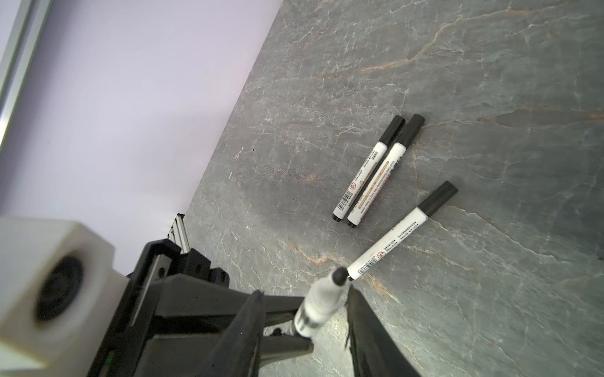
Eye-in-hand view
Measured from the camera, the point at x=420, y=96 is 24 cm away.
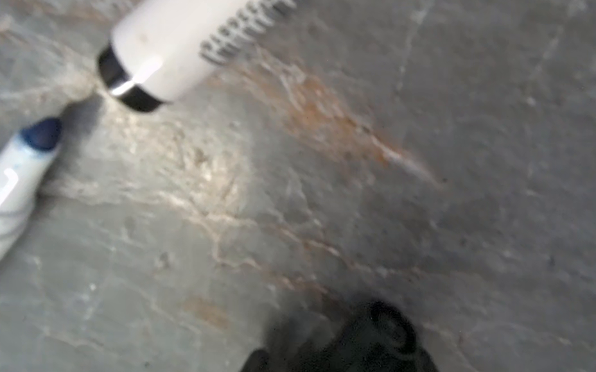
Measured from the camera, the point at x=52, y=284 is 10 cm away.
